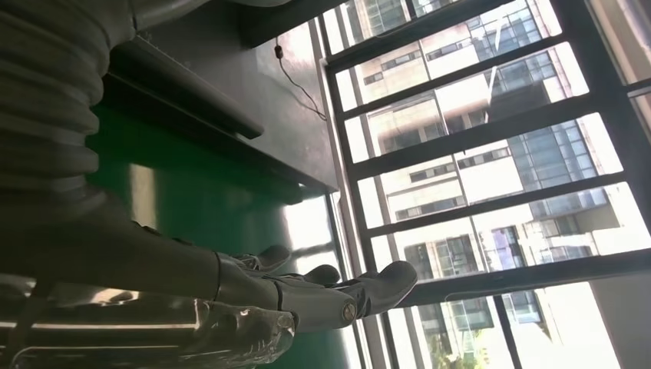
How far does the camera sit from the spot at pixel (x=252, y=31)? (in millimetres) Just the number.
483
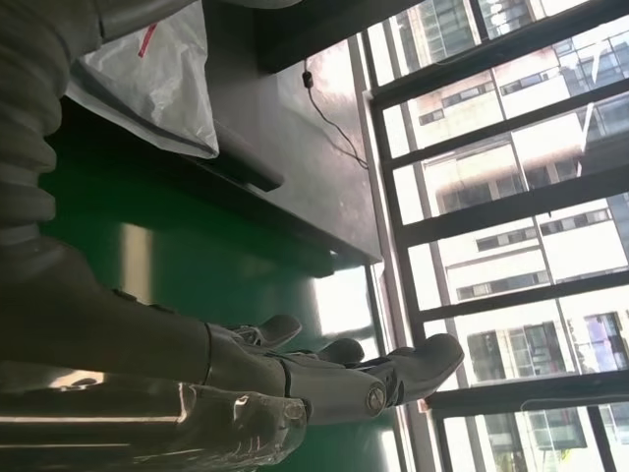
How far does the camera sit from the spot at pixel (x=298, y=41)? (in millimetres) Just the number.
471
